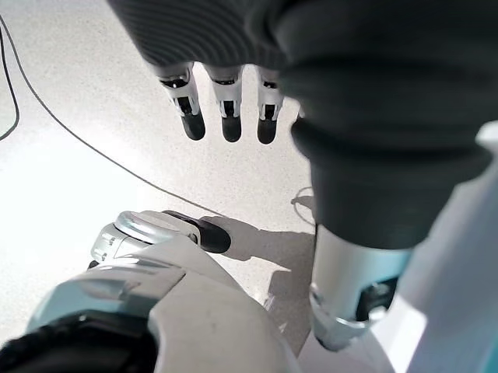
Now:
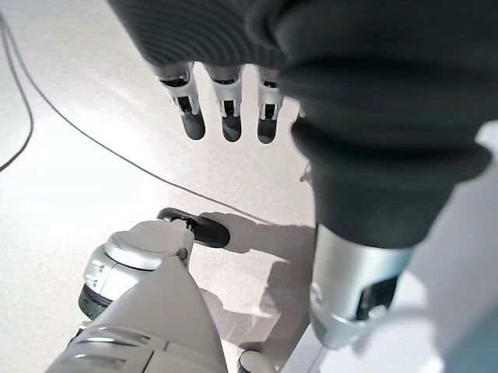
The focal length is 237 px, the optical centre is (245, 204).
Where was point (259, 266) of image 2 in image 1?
[261, 273]
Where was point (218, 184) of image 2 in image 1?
[218, 188]
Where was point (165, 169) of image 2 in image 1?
[164, 172]
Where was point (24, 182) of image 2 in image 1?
[15, 185]
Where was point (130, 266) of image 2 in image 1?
[141, 240]
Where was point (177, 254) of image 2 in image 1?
[188, 236]
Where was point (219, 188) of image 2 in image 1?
[219, 192]
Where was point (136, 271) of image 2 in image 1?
[145, 247]
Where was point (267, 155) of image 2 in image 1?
[266, 157]
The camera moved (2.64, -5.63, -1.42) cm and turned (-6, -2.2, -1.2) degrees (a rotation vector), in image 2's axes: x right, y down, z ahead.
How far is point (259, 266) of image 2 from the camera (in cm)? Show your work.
Match in image 1: (261, 273)
Lens distortion: small
Without the rotation = (261, 273) rotated by (6, 2.2, 1.2) degrees = (269, 247)
Shift in y = 247 - 266 = -19 px
Pixels from centre = 247 - 204 = 43 px
Depth = (focal length * move down - pixels from centre * move ahead) / shift = (237 * (-5.63) - 43 * (-1.42)) / (-19) = (-1334.31 - (-61.06)) / (-19) = -1273.25 / (-19) = 67.0 cm
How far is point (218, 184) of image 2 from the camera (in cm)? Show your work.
Match in image 1: (218, 188)
Lens distortion: small
Without the rotation = (218, 188) rotated by (6, 2.2, 1.2) degrees = (228, 162)
Shift in y = 162 - 184 = -22 px
Pixels from centre = 162 - 204 = -42 px
Depth = (focal length * move down - pixels from centre * move ahead) / shift = (237 * (-5.63) - (-42) * (-1.42)) / (-22) = (-1334.31 - 59.64) / (-22) = -1393.95 / (-22) = 63.4 cm
